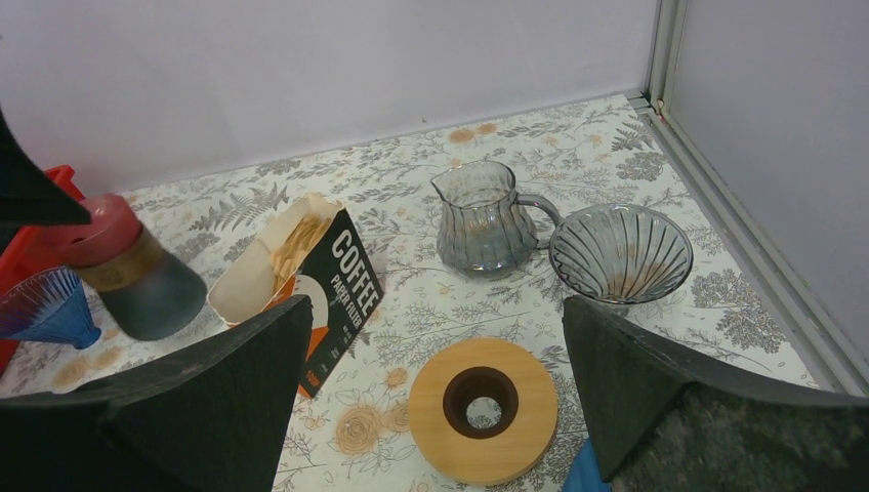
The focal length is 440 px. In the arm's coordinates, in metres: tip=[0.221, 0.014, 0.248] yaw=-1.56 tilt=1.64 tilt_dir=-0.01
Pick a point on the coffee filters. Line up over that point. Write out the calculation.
Coffee filters: at (290, 246)
Spot straight below the gripper: below the picture
Error right in the picture ~ -0.164 m
Error up in the picture ~ 0.190 m
Picture right, in the arm's axes = (cos(yaw), sin(yaw)) = (cos(-1.56), sin(-1.56)) = (0.011, -1.000)
Picture up, in the arm's axes = (-sin(yaw), cos(yaw)) = (1.000, 0.011)
Move = error right * picture right + error up * picture up = -0.164 * (0.011, -1.000) + 0.190 * (1.000, 0.011) = (0.188, 0.166) m
Target = tip + move = (0.221, 0.014) + (0.188, 0.166) = (0.409, 0.180) m
Distance to move = sqrt(0.188**2 + 0.166**2) = 0.251 m
Lined up already (within 0.02 m)? 0.251 >= 0.02, so no
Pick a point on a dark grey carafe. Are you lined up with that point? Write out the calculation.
Dark grey carafe: at (154, 297)
Spot straight below the gripper: below the picture
Error right in the picture ~ -0.310 m
Error up in the picture ~ 0.170 m
Picture right, in the arm's axes = (cos(yaw), sin(yaw)) = (cos(-1.56), sin(-1.56)) = (0.011, -1.000)
Picture up, in the arm's axes = (-sin(yaw), cos(yaw)) = (1.000, 0.011)
Move = error right * picture right + error up * picture up = -0.310 * (0.011, -1.000) + 0.170 * (1.000, 0.011) = (0.167, 0.312) m
Target = tip + move = (0.221, 0.014) + (0.167, 0.312) = (0.388, 0.326) m
Distance to move = sqrt(0.167**2 + 0.312**2) = 0.354 m
Lined up (within 0.02 m)? 0.354 >= 0.02, so no
